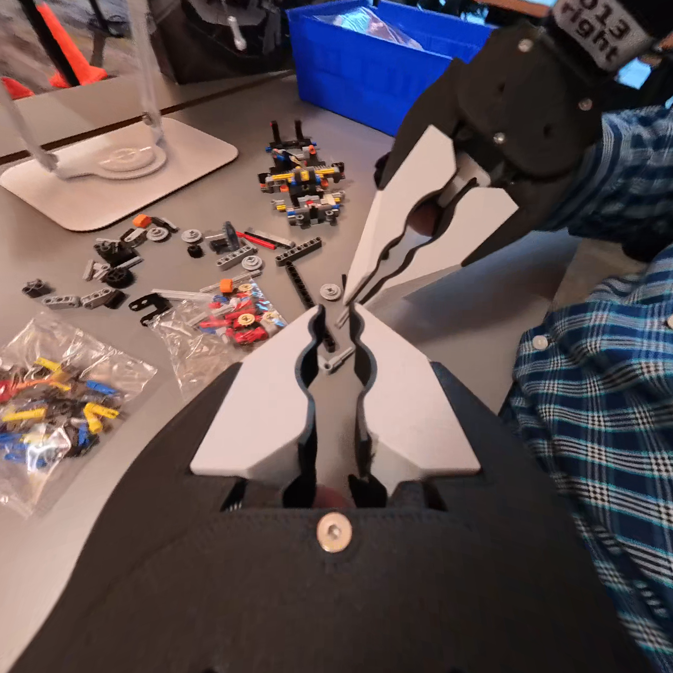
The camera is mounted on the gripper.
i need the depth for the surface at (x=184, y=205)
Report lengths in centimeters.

31.7 cm.

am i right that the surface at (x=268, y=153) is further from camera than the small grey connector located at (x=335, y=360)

Yep.

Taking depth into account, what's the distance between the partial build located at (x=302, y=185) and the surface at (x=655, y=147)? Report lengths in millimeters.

296 mm.

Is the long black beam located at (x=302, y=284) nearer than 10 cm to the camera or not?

Nope.

